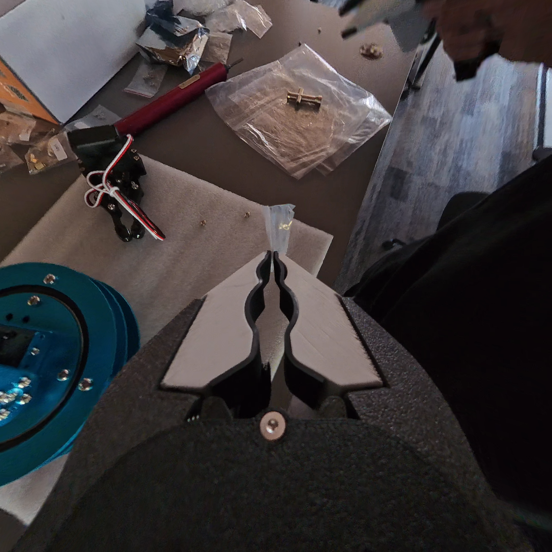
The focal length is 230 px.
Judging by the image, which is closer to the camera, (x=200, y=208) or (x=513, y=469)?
(x=513, y=469)

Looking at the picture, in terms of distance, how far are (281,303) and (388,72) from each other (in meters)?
0.411

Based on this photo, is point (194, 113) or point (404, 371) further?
point (194, 113)

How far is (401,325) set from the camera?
21.3 cm

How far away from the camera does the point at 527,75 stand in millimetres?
2017

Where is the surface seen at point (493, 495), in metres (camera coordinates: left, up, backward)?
(-0.043, -0.043, -0.046)

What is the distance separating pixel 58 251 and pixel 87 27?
258 mm

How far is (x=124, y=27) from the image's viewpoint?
29.6 centimetres

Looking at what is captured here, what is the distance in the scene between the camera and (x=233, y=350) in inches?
2.89

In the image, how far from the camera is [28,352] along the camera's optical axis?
12.3 cm

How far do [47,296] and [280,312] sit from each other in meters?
0.165

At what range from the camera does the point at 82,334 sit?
13.9 centimetres

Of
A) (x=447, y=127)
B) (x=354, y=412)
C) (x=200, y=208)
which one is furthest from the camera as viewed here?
(x=447, y=127)

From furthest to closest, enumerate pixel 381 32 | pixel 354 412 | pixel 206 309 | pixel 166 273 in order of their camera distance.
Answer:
pixel 381 32 > pixel 166 273 > pixel 206 309 > pixel 354 412

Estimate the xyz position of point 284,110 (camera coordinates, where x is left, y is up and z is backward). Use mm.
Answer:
(-11, 215, -301)

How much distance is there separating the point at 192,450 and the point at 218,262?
0.194 metres

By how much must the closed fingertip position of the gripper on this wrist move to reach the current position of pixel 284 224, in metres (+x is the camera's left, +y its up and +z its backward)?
(-0.006, 0.021, -0.005)

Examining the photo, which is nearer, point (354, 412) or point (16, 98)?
point (354, 412)

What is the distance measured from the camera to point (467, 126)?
70.87 inches

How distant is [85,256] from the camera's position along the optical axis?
0.227m

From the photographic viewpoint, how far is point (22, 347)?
4.71 inches

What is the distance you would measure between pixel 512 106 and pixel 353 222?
278.6cm

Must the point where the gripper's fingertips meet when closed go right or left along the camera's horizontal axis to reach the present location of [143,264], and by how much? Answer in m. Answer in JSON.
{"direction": "left", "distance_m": 0.130}

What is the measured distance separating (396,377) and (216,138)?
31.2 cm

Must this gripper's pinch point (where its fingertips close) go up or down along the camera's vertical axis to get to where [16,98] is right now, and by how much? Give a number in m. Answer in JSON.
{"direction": "up", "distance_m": 0.184}

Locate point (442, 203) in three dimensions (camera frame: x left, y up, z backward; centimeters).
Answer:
(-112.7, 49.2, -156.4)

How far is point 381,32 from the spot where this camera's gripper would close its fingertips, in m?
0.457
